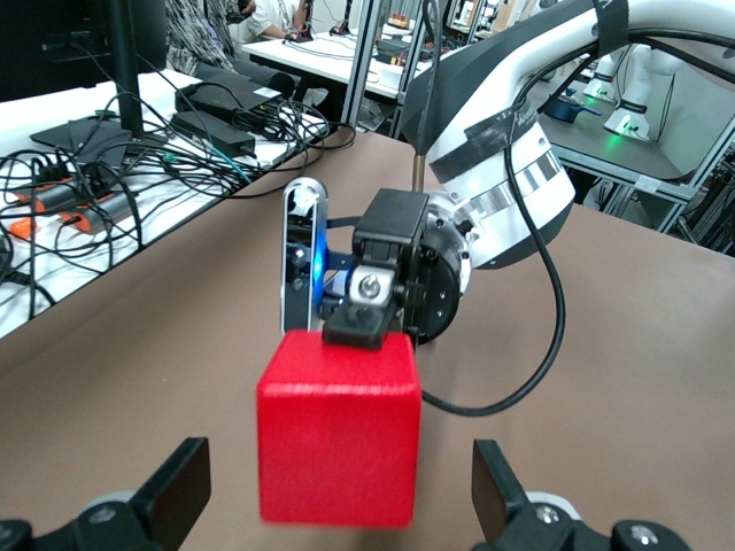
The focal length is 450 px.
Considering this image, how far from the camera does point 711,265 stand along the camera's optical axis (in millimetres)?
1104

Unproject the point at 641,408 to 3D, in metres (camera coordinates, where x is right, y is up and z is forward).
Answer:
(0.376, -0.178, 0.614)

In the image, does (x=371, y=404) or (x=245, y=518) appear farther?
(x=245, y=518)

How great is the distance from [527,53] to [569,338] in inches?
19.54

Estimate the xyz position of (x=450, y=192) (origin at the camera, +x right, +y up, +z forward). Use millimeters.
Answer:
(69, 77, 387)

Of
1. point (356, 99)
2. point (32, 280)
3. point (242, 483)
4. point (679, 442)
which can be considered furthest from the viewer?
point (356, 99)

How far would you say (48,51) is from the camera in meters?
0.752

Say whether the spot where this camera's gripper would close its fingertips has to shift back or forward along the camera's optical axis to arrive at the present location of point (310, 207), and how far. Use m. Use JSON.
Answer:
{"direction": "forward", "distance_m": 0.098}

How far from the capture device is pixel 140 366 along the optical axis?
0.487 meters

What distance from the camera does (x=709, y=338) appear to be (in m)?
0.810

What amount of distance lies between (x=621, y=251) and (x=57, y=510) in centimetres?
111.9

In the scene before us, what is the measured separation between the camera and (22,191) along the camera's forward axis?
2.198ft

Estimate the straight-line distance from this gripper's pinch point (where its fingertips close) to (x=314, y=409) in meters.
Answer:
0.022

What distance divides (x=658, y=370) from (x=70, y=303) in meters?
0.843

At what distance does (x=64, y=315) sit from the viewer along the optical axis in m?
0.522

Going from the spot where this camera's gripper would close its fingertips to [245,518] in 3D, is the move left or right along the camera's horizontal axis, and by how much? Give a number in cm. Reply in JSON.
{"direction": "left", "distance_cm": 9.9}

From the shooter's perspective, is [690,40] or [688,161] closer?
[690,40]

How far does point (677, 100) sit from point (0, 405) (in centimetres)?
268.8

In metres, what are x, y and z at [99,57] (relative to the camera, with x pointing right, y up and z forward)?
(-0.518, 0.424, 0.840)

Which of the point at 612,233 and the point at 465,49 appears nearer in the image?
the point at 465,49

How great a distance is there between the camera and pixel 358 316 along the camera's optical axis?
22.2 centimetres

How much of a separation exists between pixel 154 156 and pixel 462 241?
2.375 feet

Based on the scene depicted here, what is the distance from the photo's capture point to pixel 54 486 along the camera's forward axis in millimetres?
371

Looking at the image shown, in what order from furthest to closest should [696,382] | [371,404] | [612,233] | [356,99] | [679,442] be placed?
[356,99] → [612,233] → [696,382] → [679,442] → [371,404]

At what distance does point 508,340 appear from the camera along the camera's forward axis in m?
0.672

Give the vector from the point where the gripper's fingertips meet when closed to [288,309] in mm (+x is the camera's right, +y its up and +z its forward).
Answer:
(-43, 44, 124)

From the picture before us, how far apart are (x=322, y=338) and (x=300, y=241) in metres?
0.080
